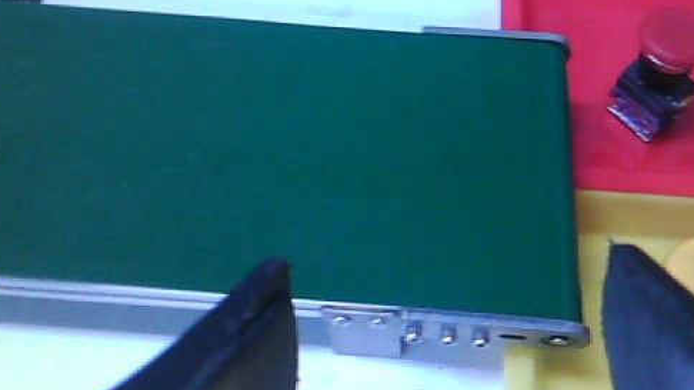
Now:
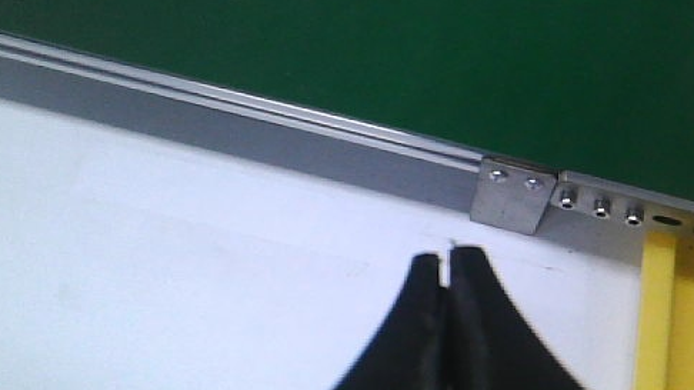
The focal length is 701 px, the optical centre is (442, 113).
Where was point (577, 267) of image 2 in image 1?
[449, 385]
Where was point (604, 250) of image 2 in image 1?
[473, 360]
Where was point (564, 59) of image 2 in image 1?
[394, 187]
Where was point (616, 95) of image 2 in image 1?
[448, 216]
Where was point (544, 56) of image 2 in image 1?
[374, 188]
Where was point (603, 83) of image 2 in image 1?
[434, 207]
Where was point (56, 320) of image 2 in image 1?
out of view
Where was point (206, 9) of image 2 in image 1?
[12, 203]
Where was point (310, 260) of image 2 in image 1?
out of view
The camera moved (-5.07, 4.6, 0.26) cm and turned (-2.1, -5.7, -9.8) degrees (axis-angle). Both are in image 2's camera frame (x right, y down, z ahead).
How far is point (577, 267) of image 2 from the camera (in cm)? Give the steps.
Match in image 1: (449, 385)
Lens distortion: small
With the camera's turn undone = (449, 385) rotated by (2.1, 5.7, 9.8) degrees = (474, 360)
Parallax in x = 474 - 577 = -103 px
Pixels from centre = 474 - 442 = 32 px
Depth = (focal length × move right - pixels from centre × move ahead) / parallax = (701 × (-5.07) - 32 × 0.26) / (-103) = (-3554.07 - 8.32) / (-103) = -3562.39 / (-103) = 34.6 cm
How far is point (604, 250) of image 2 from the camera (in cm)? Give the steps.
Match in image 1: (473, 360)
Lens distortion: small
With the camera's turn undone = (473, 360) rotated by (2.1, 5.7, 9.8) degrees = (502, 341)
Parallax in x = 502 - 604 = -102 px
Pixels from centre = 502 - 442 = 60 px
Depth = (focal length × move right - pixels from centre × move ahead) / parallax = (701 × (-5.07) - 60 × 0.26) / (-102) = (-3554.07 - 15.6) / (-102) = -3569.67 / (-102) = 35.0 cm
